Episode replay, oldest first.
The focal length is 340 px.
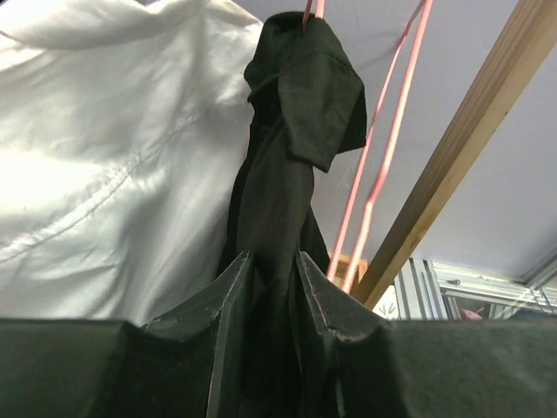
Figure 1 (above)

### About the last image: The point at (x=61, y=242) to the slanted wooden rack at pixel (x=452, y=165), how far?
Straight line: 0.303 meters.

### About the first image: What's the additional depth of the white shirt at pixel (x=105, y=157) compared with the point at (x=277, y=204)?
It's 0.097 meters farther away.

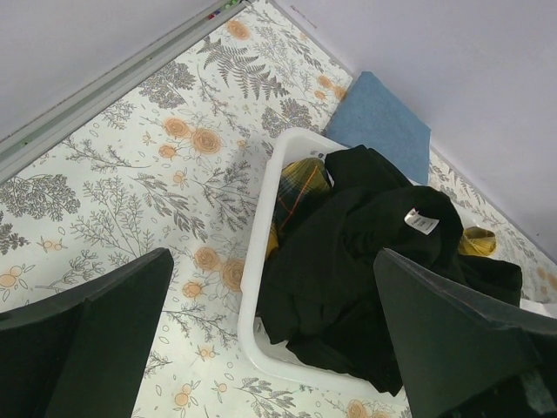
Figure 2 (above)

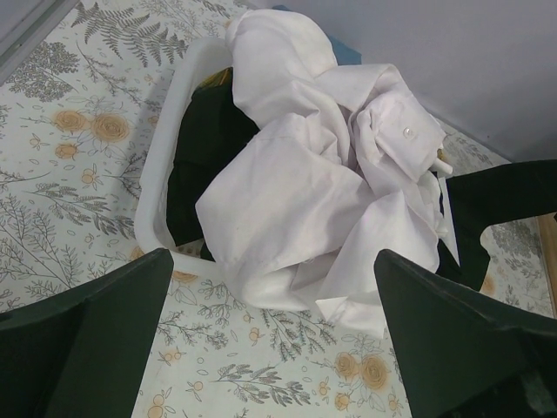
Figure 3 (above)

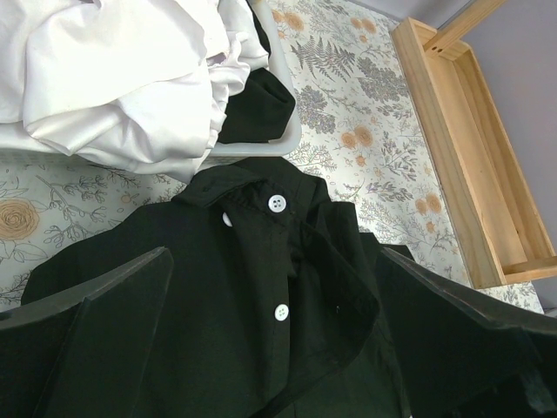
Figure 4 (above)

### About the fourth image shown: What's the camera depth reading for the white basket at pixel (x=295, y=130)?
It's about 0.354 meters away.

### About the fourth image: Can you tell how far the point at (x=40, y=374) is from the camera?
Close to 0.068 meters.

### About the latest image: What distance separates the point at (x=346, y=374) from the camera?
Its depth is about 0.347 meters.

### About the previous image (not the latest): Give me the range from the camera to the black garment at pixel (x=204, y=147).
0.296 meters or so.

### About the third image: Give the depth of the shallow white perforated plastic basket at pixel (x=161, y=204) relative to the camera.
0.286 meters from the camera.

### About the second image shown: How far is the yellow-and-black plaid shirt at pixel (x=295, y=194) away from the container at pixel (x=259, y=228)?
Estimated: 0.064 meters.

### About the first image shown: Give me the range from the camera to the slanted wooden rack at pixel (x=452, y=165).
Roughly 0.285 meters from the viewpoint.

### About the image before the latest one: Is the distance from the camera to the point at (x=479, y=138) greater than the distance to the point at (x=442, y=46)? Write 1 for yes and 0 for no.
1

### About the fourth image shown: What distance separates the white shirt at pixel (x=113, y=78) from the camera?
Approximately 0.213 meters.

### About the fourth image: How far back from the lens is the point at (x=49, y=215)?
0.311 meters, roughly.

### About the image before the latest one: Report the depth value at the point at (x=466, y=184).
The camera is 0.564 meters from the point at (x=466, y=184).

